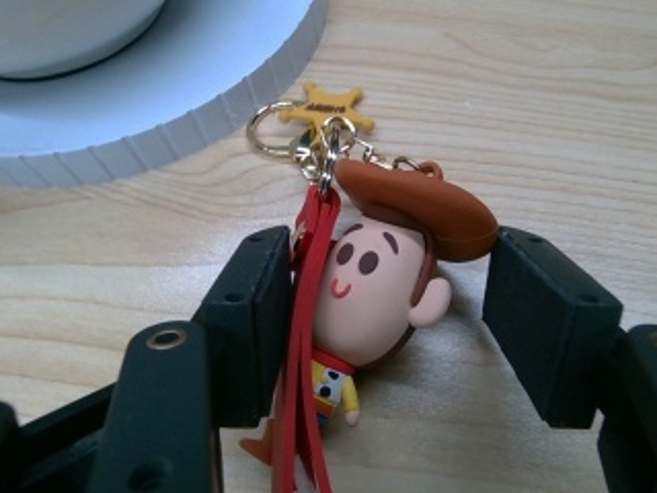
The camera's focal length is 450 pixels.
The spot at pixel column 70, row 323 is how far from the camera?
12.3 cm
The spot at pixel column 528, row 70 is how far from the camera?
15.2 cm
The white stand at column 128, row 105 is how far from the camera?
14.0 cm
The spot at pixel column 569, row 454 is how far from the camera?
9.6 cm
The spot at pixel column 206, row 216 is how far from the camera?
13.5 cm
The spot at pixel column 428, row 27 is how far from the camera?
16.7 cm
